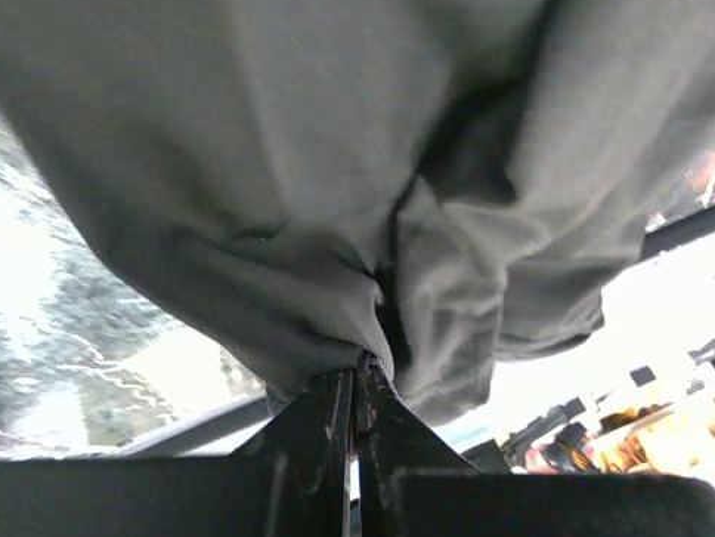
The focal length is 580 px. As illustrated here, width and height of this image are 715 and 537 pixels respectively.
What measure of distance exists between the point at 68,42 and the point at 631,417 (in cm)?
384.6

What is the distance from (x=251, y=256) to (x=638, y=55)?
0.290ft

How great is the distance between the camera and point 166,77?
8.7 centimetres

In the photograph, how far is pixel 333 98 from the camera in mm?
106

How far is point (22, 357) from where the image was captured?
0.452 feet

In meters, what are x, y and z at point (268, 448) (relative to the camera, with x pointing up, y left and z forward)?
(-0.025, 0.012, 0.080)

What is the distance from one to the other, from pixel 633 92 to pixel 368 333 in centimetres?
7.7

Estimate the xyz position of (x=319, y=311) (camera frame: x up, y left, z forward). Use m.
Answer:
(-0.010, 0.009, 0.135)

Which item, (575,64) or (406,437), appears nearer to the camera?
(406,437)

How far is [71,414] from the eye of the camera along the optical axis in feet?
0.584

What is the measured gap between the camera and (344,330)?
0.137 m

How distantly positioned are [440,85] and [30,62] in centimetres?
7.1

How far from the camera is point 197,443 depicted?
256 mm

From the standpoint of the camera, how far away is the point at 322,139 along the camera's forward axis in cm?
11.3

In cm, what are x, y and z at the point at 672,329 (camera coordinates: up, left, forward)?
(-5.9, -30.6, 55.0)

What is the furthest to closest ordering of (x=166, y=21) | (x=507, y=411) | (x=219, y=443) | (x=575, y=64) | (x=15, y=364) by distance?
(x=507, y=411), (x=219, y=443), (x=15, y=364), (x=575, y=64), (x=166, y=21)

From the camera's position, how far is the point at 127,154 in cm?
9.8

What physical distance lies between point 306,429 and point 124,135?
0.056 meters

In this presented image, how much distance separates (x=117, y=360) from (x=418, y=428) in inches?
4.06

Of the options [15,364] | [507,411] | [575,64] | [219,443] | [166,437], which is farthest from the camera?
[507,411]

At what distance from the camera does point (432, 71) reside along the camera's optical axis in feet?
0.361

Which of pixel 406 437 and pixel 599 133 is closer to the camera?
pixel 406 437
